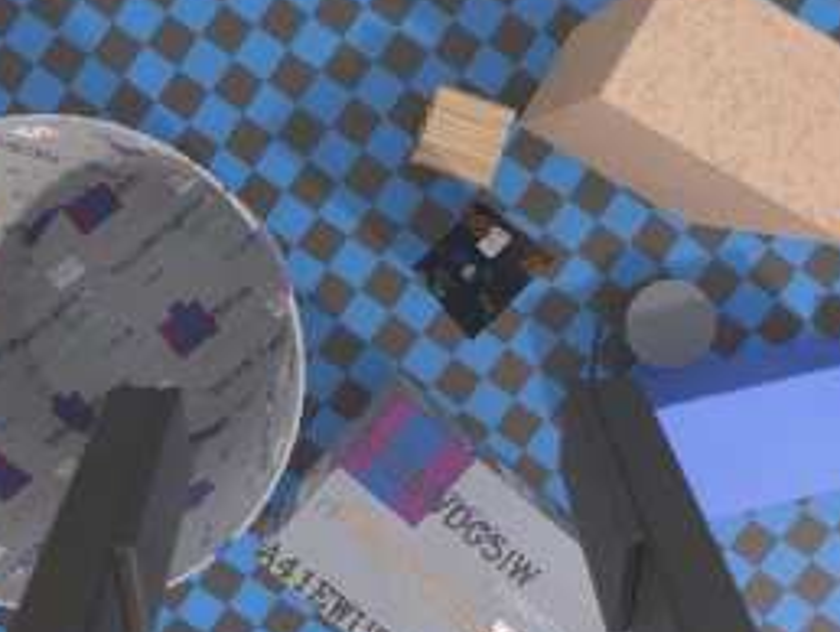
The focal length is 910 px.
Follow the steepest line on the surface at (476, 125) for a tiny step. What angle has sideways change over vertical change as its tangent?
90 deg

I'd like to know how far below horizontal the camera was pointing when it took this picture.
81 deg

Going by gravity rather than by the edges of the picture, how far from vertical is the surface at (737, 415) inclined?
90 deg

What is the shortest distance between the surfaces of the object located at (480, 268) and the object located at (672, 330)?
2.1 inches

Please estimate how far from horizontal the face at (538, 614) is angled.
0 deg

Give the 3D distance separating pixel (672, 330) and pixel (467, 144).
4.7 inches

